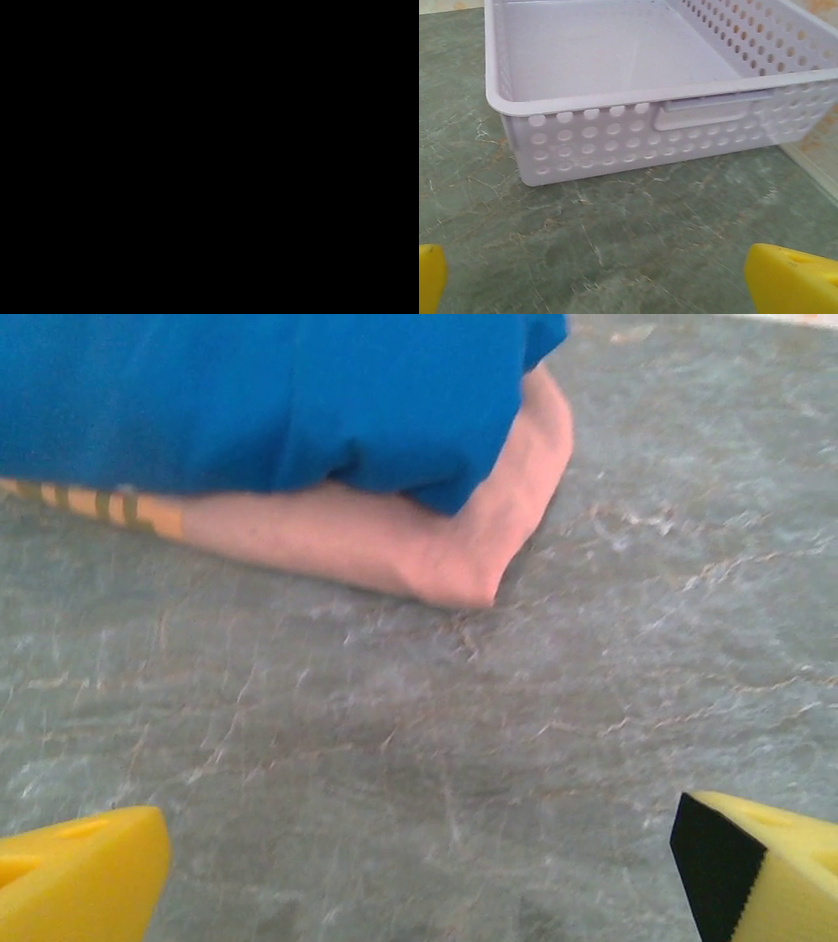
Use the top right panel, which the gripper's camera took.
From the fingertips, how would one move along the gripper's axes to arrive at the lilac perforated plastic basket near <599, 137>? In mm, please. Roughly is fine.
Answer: 2 millimetres to the right, then 2 millimetres up, then 87 millimetres forward
